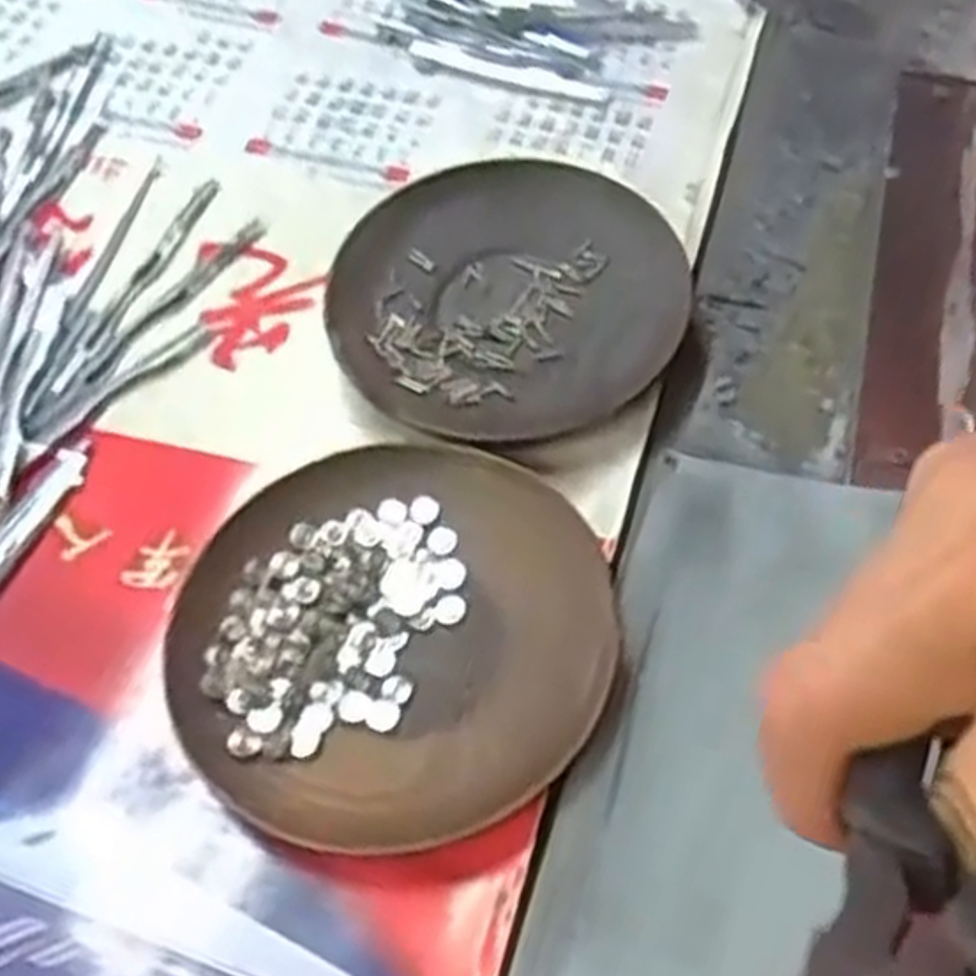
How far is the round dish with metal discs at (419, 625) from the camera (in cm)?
33.1
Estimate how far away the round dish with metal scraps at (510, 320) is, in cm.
40.0
